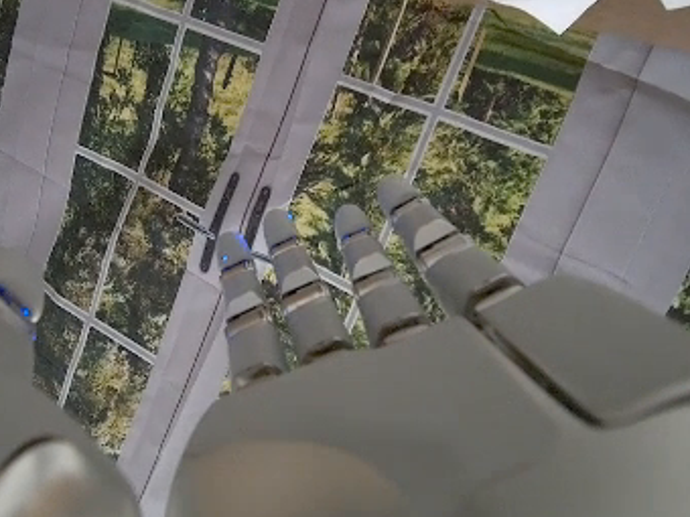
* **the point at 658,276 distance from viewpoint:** 49 cm
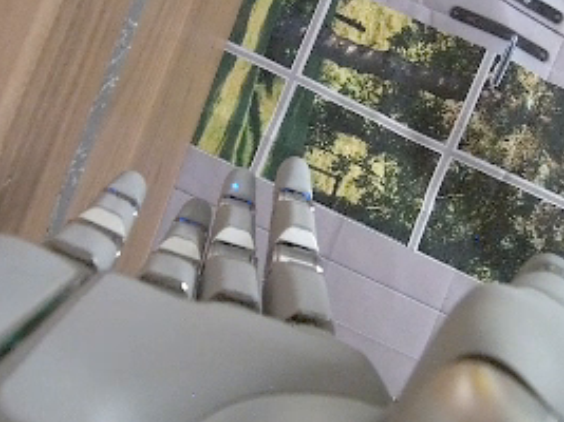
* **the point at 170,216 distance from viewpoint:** 54 cm
